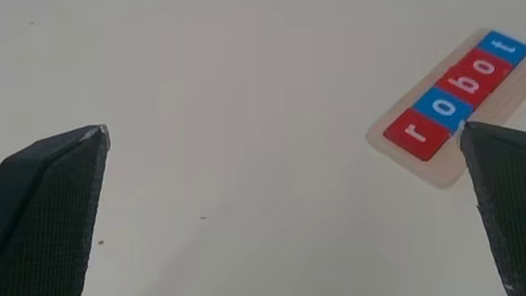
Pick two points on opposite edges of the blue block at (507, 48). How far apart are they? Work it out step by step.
Actual size ≈ 3.6 cm
Edges: (484, 37), (524, 57)
Size in pixels = sqrt((524 - 484)^2 + (57 - 37)^2) = 45 px
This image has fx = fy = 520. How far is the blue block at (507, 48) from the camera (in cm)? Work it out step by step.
Depth = focal length * actual size / size in pixels = 520 * 3.6 / 45 = 41.6 cm
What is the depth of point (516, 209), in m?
0.09
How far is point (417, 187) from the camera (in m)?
0.34
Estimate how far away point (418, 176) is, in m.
0.34
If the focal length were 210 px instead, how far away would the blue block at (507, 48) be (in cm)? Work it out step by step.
Depth = focal length * actual size / size in pixels = 210 * 3.6 / 45 = 16.8 cm
